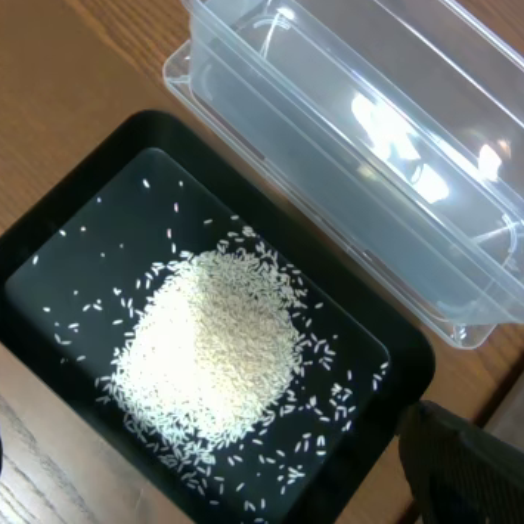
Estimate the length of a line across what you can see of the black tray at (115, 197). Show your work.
Real size ≈ 28.6 cm
Edges: (50, 191), (362, 478)
Size in the image = √((362 - 50)² + (478 - 191)²) = 424 px
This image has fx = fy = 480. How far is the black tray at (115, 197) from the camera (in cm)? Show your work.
Distance = focal length · real size / size in the image = 480 · 28.6 / 424 = 32.4 cm
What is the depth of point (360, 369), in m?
0.350
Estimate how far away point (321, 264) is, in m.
0.356
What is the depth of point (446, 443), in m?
0.079
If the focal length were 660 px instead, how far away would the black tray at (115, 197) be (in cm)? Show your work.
Distance = focal length · real size / size in the image = 660 · 28.6 / 424 = 44.5 cm
